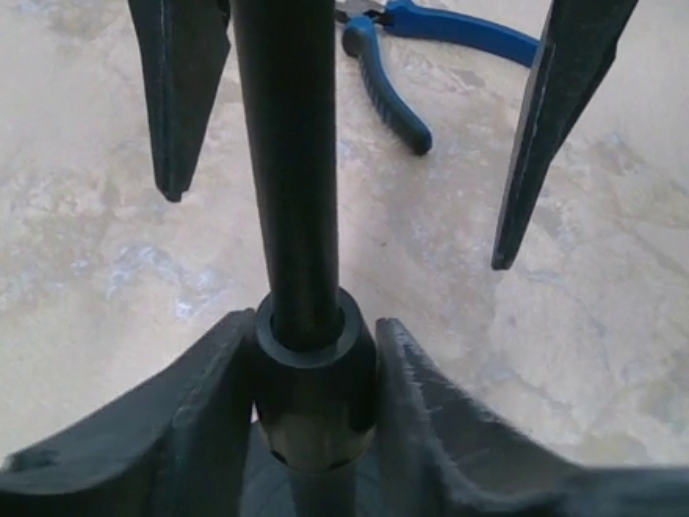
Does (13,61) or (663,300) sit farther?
(13,61)

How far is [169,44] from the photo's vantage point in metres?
0.167

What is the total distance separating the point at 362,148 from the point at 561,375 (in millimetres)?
158

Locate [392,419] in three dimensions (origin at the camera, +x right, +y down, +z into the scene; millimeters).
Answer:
(7, 23, 97)

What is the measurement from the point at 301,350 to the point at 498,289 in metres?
0.207

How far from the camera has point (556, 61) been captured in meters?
0.150

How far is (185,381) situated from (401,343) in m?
0.038

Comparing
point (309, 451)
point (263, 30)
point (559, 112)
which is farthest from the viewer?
point (559, 112)

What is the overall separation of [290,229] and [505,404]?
20.0 cm

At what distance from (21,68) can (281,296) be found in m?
0.378

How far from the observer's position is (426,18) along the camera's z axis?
41.4 cm

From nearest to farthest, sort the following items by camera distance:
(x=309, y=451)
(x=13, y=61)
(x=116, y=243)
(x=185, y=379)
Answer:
(x=185, y=379), (x=309, y=451), (x=116, y=243), (x=13, y=61)

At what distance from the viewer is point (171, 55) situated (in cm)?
16.9

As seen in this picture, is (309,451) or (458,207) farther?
(458,207)

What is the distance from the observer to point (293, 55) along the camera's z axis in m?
0.077

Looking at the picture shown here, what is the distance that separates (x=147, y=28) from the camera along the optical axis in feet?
0.545

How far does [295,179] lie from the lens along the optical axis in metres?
0.090

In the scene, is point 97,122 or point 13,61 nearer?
point 97,122

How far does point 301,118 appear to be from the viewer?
0.273 ft

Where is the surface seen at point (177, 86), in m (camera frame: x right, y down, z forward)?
(-0.044, -0.045, 0.174)

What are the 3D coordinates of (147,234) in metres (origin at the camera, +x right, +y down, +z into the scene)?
(-0.095, -0.012, 0.328)

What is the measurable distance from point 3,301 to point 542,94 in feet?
0.837

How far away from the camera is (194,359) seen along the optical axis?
4.52 inches
